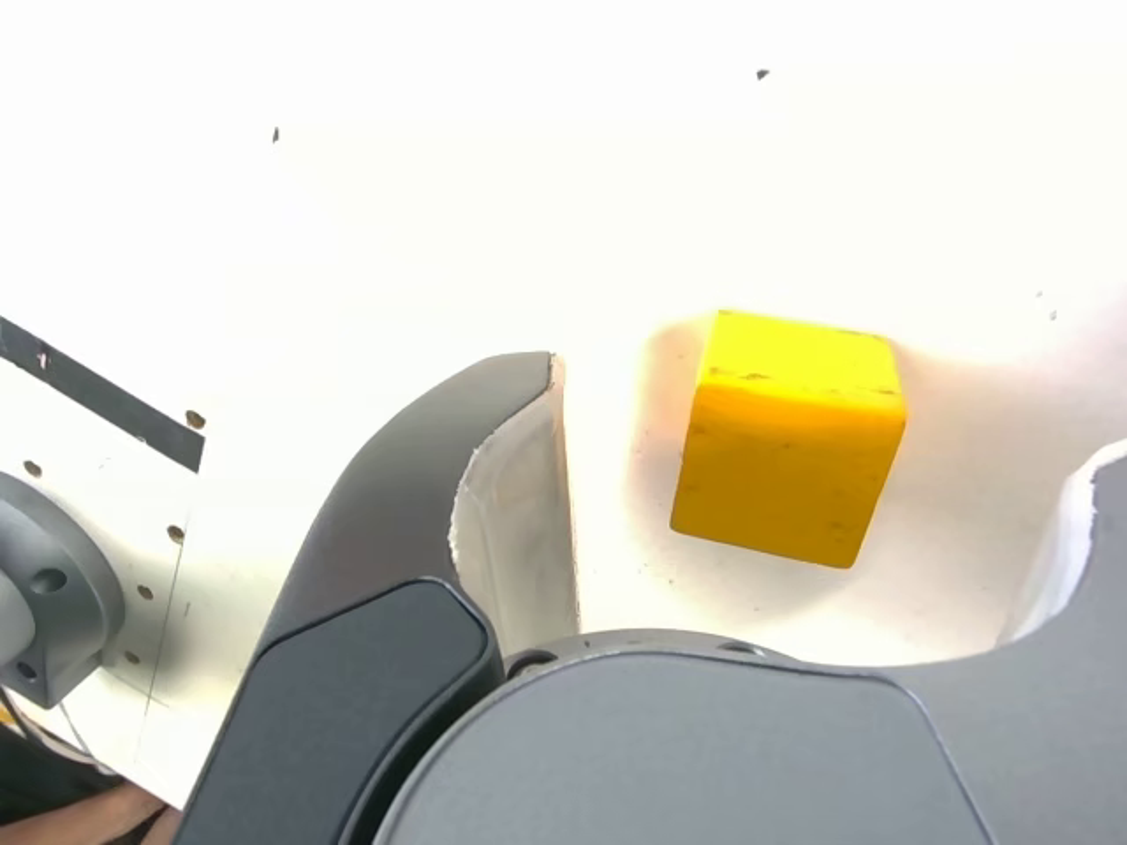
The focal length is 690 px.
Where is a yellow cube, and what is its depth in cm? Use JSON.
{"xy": [789, 437], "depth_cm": 14.1}
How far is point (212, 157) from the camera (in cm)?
19.2
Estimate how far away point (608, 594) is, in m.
0.228
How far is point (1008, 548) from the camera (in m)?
0.180
